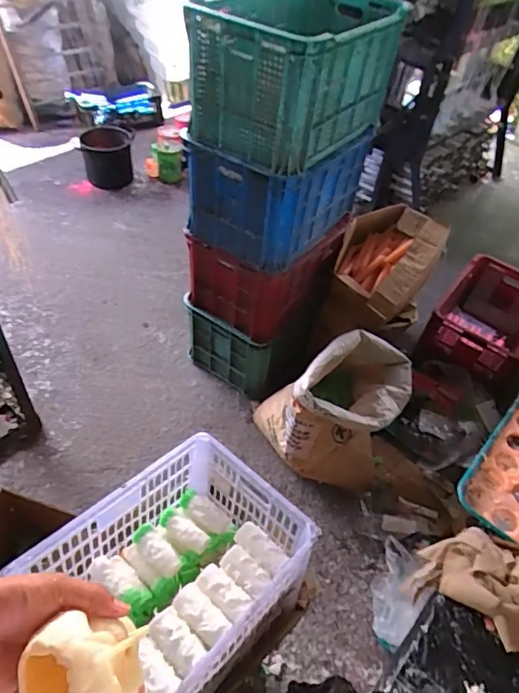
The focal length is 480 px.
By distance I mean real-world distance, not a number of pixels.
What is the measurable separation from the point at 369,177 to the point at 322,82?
1.52 meters

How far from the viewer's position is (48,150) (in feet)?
8.09

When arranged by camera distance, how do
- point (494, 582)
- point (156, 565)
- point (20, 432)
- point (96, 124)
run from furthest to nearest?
point (96, 124) > point (20, 432) > point (156, 565) > point (494, 582)

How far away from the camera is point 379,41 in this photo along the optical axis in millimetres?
1206

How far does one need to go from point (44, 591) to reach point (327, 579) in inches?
42.09

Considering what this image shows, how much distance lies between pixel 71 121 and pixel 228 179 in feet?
5.69

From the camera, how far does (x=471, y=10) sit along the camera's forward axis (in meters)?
2.09

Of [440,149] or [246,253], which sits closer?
[246,253]

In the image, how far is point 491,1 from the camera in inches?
84.96

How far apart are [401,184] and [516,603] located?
2.11 metres

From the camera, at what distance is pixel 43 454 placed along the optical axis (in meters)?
1.44

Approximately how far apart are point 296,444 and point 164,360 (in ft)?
2.03

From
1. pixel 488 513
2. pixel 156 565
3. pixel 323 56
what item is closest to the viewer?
pixel 488 513

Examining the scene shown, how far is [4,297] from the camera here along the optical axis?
5.847 feet

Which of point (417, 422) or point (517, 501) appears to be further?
point (417, 422)

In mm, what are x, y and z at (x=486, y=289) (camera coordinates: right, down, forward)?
(928, -232, 1982)

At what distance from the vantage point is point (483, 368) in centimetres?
164.6

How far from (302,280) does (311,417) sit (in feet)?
1.42

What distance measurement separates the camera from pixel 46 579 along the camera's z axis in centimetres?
39.3

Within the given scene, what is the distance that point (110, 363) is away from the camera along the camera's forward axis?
169.0 cm

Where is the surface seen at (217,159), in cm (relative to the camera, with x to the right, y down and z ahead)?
(-10.2, -45.5, 117.6)

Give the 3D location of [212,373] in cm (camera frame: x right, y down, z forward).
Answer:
(-16.3, 9.4, 167.7)

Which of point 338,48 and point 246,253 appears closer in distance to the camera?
point 338,48
